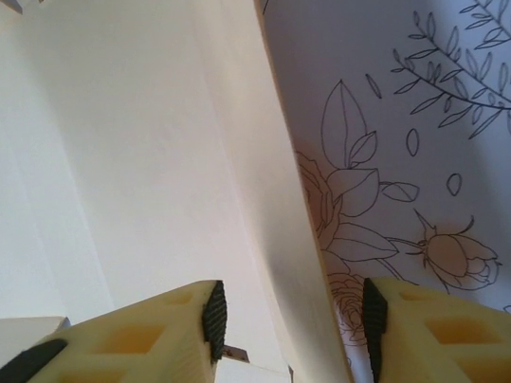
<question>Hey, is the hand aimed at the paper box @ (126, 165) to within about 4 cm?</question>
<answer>no</answer>
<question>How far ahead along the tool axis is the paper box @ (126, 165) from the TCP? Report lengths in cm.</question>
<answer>6.2 cm</answer>
